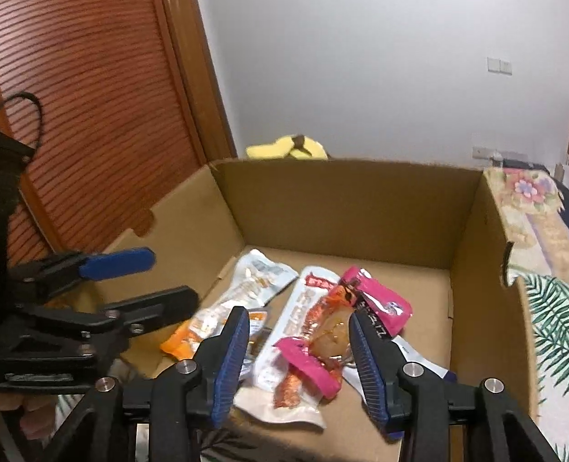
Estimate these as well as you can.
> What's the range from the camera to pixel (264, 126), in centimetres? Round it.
206 cm
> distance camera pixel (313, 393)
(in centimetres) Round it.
19 cm
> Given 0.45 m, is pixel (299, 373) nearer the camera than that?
Yes
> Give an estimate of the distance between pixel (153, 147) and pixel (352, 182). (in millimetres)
878 mm
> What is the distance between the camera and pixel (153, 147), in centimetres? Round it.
91 cm
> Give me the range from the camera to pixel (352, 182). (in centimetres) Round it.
27 cm
